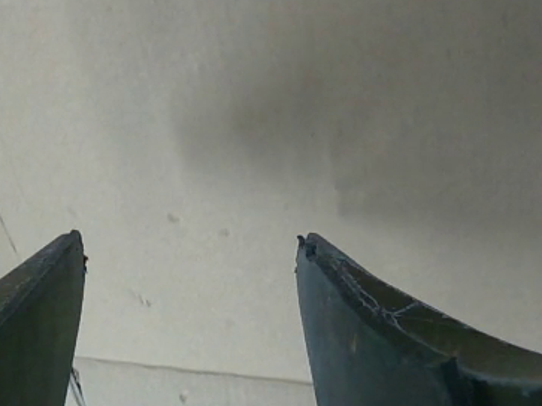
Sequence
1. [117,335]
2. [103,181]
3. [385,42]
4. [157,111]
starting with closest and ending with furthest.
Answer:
[385,42]
[157,111]
[103,181]
[117,335]

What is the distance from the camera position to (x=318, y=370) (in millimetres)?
128

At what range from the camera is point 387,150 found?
0.504ft

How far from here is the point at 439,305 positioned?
0.570 feet

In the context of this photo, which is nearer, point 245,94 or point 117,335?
point 245,94

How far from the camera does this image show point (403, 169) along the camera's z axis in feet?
0.508

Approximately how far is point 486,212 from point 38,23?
13.7cm

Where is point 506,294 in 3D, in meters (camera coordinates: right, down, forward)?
(0.062, 0.024, 0.165)

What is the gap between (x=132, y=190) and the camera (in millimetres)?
190

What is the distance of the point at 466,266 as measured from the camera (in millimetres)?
164

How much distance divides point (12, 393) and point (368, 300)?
0.060 meters

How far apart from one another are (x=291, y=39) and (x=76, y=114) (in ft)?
0.254

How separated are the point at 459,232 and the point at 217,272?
7.8cm

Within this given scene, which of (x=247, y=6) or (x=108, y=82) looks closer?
(x=247, y=6)

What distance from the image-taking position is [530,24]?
0.421ft

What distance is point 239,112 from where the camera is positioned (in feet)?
0.531

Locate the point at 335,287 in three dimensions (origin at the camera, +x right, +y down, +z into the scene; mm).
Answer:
(12, 16, 111)

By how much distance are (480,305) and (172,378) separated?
126 mm

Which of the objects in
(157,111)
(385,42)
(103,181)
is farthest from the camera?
(103,181)

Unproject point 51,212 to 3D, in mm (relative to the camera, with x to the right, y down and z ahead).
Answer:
(-82, 4, 210)

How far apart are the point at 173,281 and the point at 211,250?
24 millimetres

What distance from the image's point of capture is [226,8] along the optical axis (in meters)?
0.147

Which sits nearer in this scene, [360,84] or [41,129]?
[360,84]
